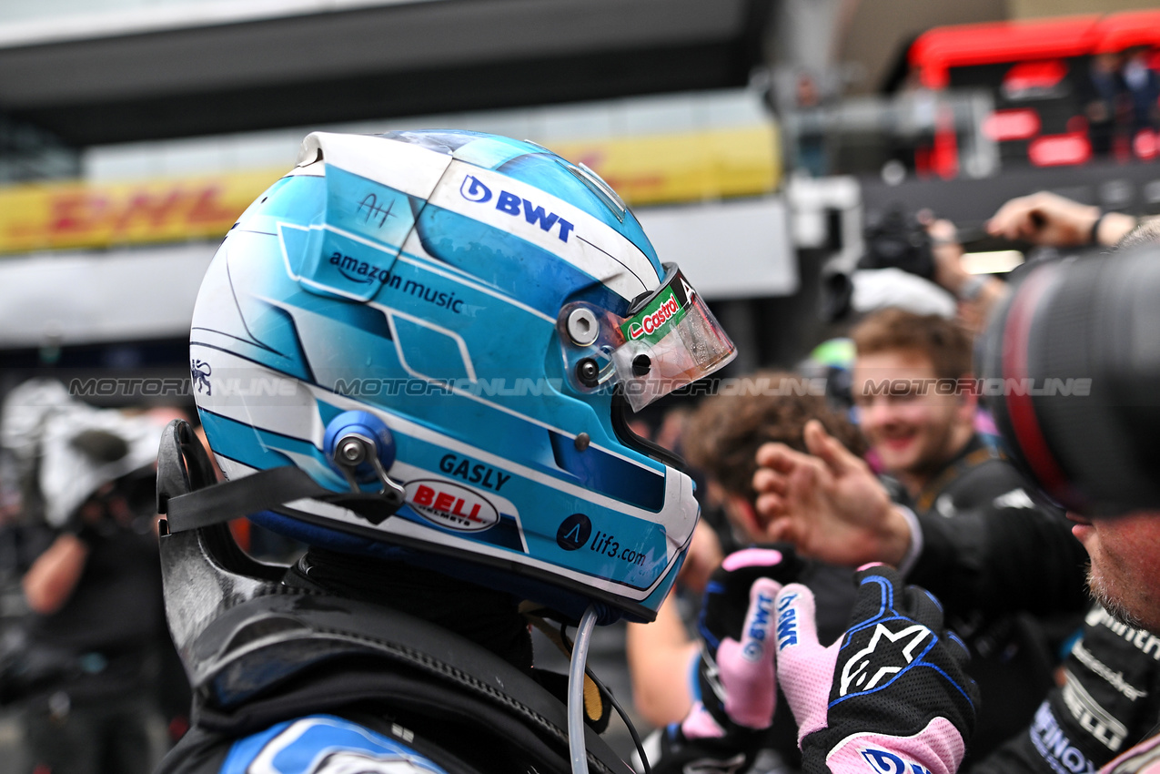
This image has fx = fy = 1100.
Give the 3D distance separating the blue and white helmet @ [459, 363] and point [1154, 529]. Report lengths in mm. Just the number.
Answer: 408
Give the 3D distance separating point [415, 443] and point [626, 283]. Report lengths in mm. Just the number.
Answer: 166
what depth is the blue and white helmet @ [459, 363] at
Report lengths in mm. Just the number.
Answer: 633
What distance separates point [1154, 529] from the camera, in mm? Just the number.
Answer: 625
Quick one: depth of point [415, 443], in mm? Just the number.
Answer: 633
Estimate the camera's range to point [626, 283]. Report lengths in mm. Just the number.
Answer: 686
